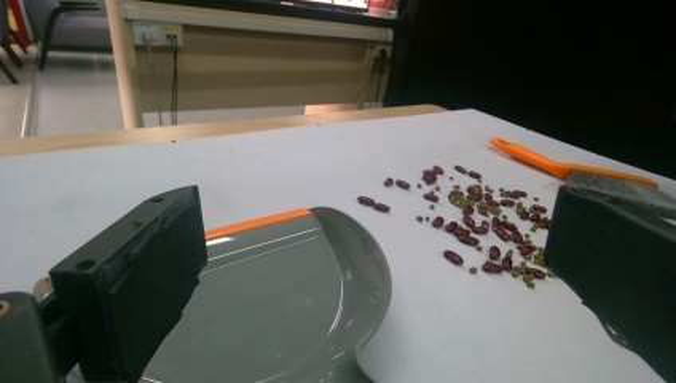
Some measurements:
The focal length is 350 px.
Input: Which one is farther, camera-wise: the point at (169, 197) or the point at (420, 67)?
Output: the point at (420, 67)
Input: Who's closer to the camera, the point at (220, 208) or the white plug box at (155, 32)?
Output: the point at (220, 208)
